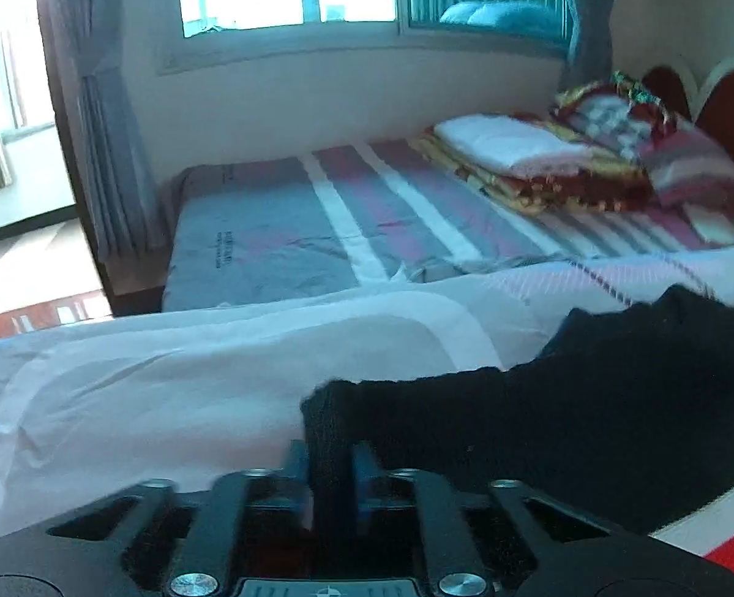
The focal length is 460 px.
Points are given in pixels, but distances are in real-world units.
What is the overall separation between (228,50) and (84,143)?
0.541 meters

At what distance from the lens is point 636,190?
3.636 feet

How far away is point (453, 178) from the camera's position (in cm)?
126.4

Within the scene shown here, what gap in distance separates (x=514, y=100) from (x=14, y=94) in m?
2.784

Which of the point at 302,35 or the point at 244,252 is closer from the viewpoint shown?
the point at 244,252

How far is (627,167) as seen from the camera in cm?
111.4

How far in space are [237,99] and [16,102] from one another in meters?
1.933

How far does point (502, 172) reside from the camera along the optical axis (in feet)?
3.408

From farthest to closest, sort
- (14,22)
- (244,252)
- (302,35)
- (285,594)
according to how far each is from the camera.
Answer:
(14,22), (302,35), (244,252), (285,594)

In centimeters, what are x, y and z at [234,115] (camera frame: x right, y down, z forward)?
(-41.9, -60.4, 136.2)

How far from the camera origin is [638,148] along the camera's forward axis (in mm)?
1185

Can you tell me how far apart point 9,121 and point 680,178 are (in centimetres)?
335.4

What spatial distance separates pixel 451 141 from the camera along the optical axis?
4.158 feet

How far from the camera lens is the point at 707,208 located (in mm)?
1151

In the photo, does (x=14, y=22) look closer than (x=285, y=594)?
No

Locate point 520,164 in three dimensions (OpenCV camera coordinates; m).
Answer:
(0.370, -0.324, 1.021)

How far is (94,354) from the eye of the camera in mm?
195

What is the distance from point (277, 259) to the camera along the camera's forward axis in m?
0.818

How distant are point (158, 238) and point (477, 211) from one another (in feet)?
3.075

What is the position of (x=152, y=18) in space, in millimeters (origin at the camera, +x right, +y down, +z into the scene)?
(-640, -899, 1115)

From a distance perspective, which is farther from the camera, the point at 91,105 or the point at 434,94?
the point at 434,94

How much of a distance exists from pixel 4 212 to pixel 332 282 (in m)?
2.623

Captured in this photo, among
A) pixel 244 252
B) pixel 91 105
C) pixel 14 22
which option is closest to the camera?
pixel 244 252
